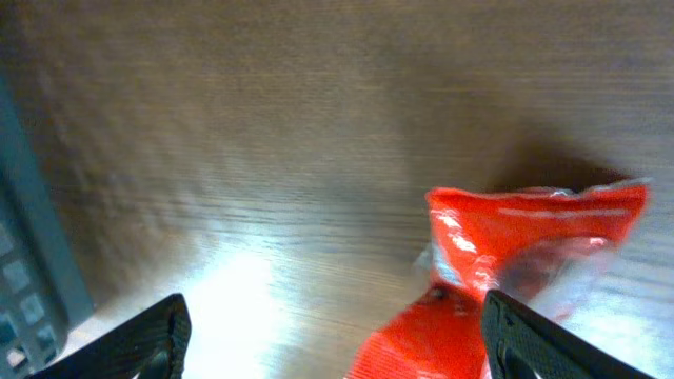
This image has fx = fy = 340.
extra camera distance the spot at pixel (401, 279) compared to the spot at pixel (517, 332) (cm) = 14.7
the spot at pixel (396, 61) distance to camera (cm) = 17.5
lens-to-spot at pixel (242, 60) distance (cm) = 20.4
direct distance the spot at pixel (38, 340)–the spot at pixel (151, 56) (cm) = 28.7
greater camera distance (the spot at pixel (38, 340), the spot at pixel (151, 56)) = spot at pixel (38, 340)
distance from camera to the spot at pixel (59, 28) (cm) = 24.5
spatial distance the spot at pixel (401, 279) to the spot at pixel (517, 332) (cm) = 14.9
